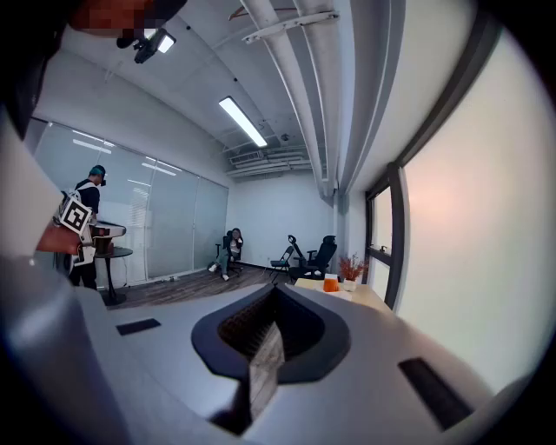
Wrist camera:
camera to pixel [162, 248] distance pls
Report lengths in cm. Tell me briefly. The depth of pixel [162, 248] is 216.5 cm.
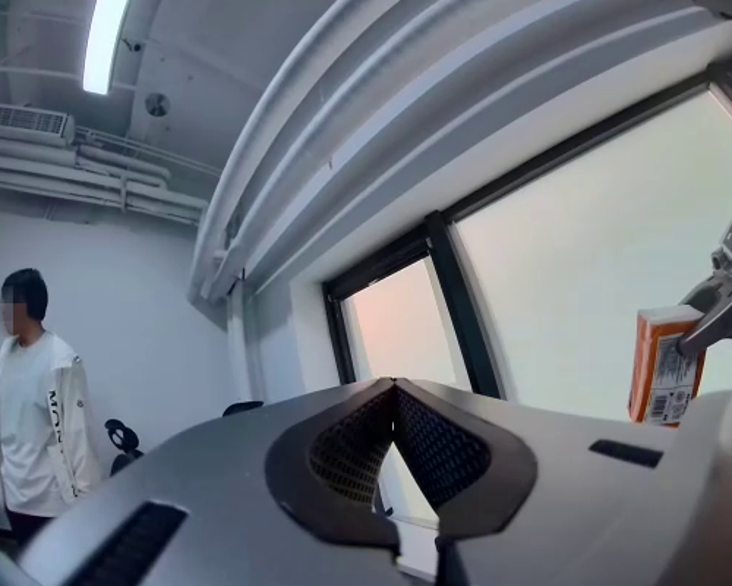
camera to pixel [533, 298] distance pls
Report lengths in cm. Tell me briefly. The depth of pixel [533, 298] is 76.7 cm.
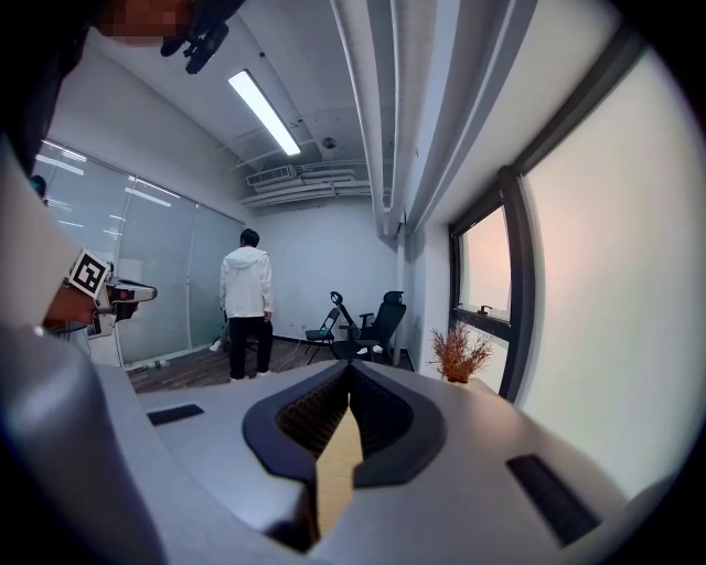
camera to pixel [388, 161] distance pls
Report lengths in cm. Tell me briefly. The depth of pixel [388, 161] is 226.2 cm.
